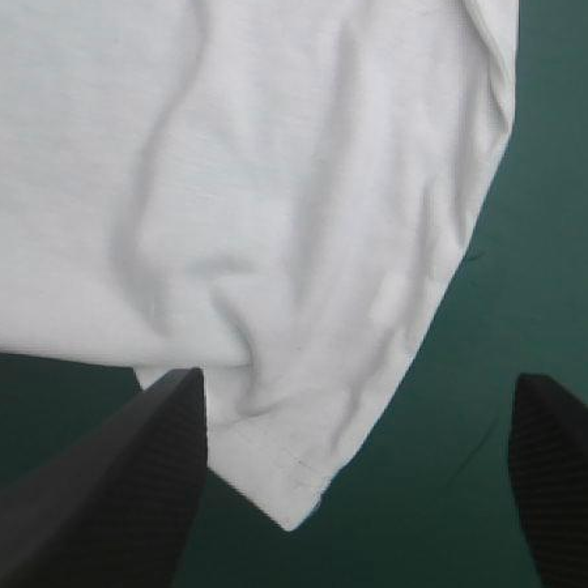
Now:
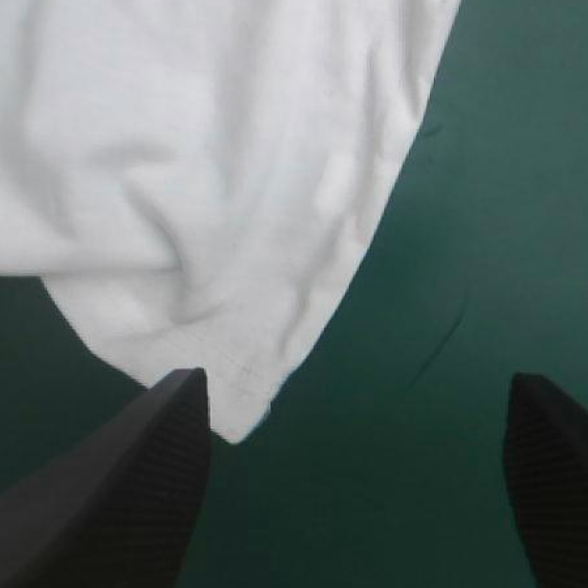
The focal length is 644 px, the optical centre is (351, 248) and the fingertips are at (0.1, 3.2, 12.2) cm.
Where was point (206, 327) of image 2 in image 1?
[269, 421]
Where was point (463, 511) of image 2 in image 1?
out of view
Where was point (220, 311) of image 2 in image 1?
[282, 407]
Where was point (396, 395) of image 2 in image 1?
[433, 495]
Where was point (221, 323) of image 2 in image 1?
[282, 418]
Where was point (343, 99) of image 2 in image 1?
[400, 227]
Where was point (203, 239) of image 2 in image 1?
[273, 342]
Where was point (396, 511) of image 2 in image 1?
out of view
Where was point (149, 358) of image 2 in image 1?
[219, 446]
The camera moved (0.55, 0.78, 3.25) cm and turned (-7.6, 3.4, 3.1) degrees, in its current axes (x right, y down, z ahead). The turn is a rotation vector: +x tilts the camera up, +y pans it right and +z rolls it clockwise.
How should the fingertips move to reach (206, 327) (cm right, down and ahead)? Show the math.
Match in image 1: (269, 421)
Lens distortion: small
Corrected for the turn = (269, 421) rotated by (7.6, -3.4, -3.1) degrees = (240, 338)
Parallax in x = 240 - 206 = 34 px
Pixels from centre = 240 - 351 = -111 px
Depth = (focal length * move right - pixels from centre * move ahead) / parallax = (644 * 0.55 - (-111) * 3.25) / 34 = (354.2 - (-360.75)) / 34 = 714.95 / 34 = 21.0 cm
Right of the camera = (x - centre x) * depth / focal length = (206 - 351) * 21.0 / 644 = -4.7 cm
Down from the camera = (y - centre y) * depth / focal length = (327 - 248) * 21.0 / 644 = 2.6 cm
Offset = (right, down, depth) - fingertips = (-4.7, 2.6, 21.0) - (0.1, 3.2, 12.2) = (-4.8, -0.6, 8.8) cm
Between the fingers? no
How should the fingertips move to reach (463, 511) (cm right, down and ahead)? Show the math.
Match in image 1: out of view, so can't triangulate
Depth by eye: about 24.3 cm
Right of the camera = (x - centre x) * depth / focal length = (463 - 351) * 24.3 / 644 = 4.2 cm
Down from the camera = (y - centre y) * depth / focal length = (511 - 248) * 24.3 / 644 = 9.9 cm
Offset = (right, down, depth) - fingertips = (4.2, 9.9, 24.3) - (0.1, 3.2, 12.2) = (4.1, 6.7, 12.1) cm
Between the fingers? no
